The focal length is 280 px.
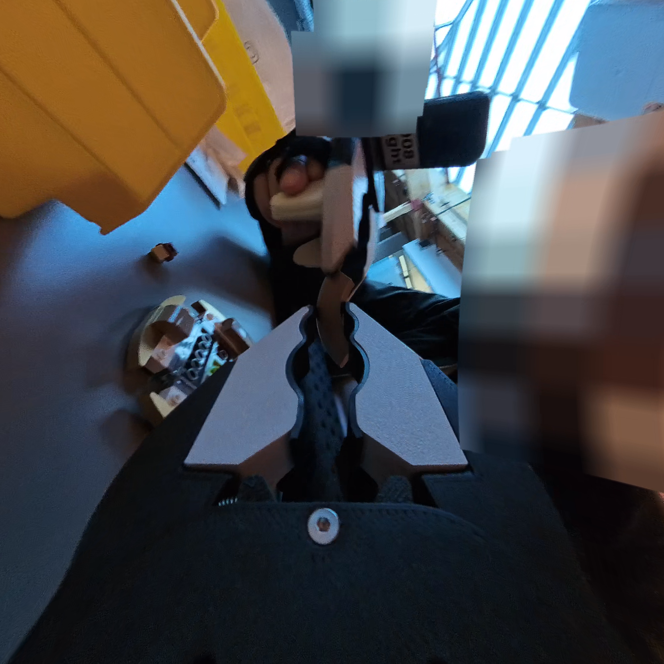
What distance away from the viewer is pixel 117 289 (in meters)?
0.14

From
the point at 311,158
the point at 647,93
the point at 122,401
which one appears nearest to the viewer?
the point at 122,401

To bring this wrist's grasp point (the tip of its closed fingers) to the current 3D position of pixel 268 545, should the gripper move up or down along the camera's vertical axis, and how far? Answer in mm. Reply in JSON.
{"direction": "down", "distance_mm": 51}

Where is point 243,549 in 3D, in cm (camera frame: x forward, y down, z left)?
(4.7, 3.7, 1.5)

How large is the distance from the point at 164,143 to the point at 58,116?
2.9cm

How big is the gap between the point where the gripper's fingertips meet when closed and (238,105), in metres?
0.40

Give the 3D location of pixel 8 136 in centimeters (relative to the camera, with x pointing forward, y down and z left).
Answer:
(8.8, -6.2, 10.2)

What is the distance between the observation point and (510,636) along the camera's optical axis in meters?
0.04

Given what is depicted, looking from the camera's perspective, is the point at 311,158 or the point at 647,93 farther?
the point at 647,93

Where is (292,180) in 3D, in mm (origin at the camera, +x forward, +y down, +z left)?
(178, -97, 25)

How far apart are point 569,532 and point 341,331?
12.47 inches

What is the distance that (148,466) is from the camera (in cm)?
6.4

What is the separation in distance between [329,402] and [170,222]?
23.3cm

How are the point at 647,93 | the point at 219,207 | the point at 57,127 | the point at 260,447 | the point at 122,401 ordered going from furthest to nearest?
the point at 647,93 > the point at 219,207 > the point at 122,401 > the point at 57,127 > the point at 260,447

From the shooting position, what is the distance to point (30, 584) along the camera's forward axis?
0.08 metres

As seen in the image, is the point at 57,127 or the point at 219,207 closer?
the point at 57,127

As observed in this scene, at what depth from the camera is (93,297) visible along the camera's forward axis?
5.10 inches

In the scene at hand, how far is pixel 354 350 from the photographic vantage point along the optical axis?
103 millimetres

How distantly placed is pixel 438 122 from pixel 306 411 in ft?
0.84

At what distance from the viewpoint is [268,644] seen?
3.8cm

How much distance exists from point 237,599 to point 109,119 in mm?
129

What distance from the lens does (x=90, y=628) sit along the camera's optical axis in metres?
0.04

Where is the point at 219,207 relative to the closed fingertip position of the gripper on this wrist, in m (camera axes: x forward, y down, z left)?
(0.174, -0.131, 0.132)

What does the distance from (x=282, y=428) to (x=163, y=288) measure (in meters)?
0.15

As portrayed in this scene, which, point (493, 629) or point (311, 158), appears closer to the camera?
point (493, 629)

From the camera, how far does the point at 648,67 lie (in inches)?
56.74

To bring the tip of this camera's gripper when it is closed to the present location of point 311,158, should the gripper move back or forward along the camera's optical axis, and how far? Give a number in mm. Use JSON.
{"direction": "forward", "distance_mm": 35}
